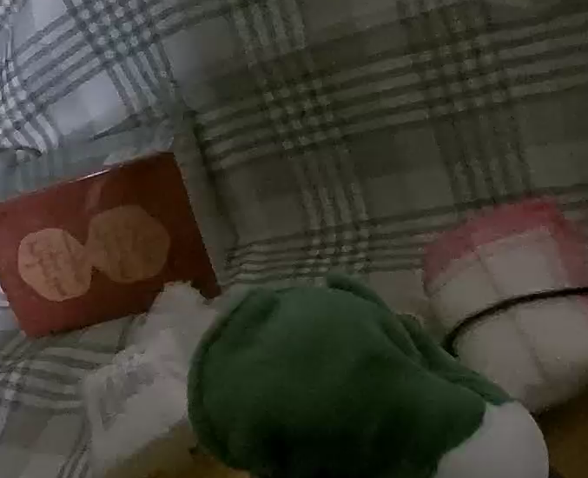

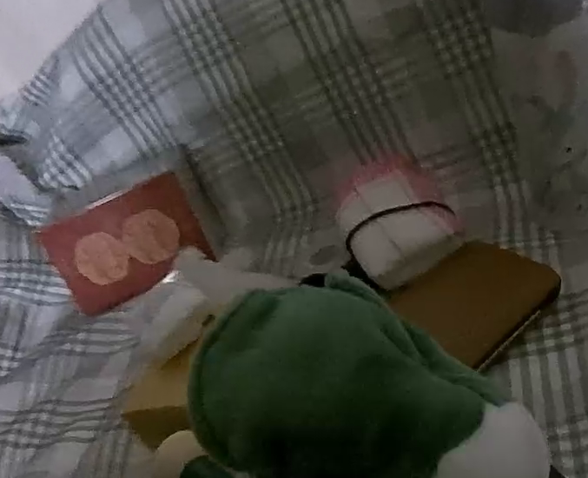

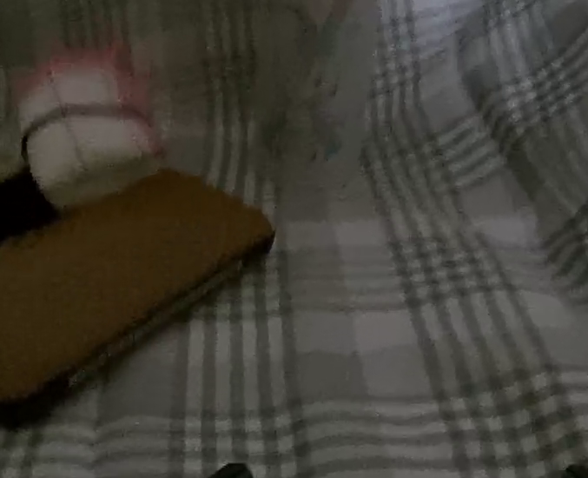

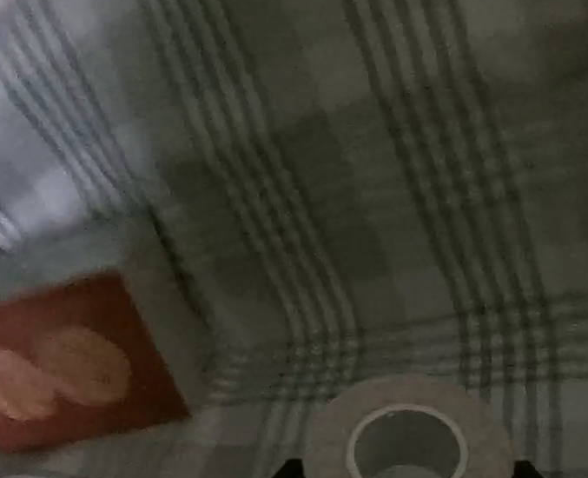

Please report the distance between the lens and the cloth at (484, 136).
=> 25.5 cm.
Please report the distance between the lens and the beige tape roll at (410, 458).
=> 12.7 cm.
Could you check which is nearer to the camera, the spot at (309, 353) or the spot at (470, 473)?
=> The spot at (470, 473).
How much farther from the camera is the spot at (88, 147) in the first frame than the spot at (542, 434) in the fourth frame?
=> 15.8 cm.
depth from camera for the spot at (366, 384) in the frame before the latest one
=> 23.4 cm.
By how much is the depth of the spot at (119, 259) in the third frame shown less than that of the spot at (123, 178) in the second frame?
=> 29.1 cm.
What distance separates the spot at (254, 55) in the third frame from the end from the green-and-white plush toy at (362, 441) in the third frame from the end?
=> 47.1 cm.
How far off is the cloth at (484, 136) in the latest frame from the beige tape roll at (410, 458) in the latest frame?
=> 16.4 cm.
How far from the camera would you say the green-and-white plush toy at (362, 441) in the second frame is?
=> 9.9 cm.
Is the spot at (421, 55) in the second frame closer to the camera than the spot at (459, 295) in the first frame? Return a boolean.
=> False
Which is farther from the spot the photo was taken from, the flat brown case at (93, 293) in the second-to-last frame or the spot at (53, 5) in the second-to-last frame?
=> The spot at (53, 5) in the second-to-last frame.
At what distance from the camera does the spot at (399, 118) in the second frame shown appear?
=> 51.6 cm.
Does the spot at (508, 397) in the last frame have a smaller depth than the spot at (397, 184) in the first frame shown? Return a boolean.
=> True
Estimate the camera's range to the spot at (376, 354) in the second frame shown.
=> 10.5 cm.
